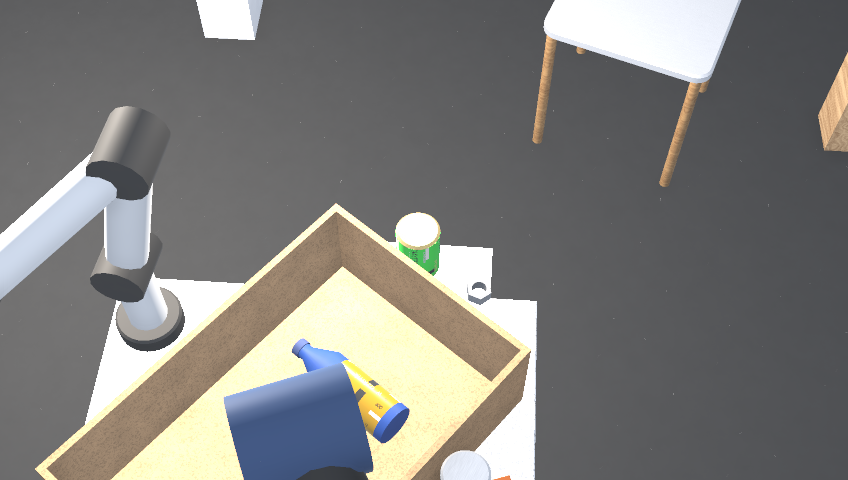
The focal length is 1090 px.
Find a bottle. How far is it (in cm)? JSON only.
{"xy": [368, 392], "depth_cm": 168.0}
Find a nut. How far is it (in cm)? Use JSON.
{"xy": [478, 297], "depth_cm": 183.2}
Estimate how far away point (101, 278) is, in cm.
162.6
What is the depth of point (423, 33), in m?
3.369
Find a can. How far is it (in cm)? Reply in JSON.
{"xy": [420, 240], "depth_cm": 178.7}
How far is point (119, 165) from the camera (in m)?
1.362
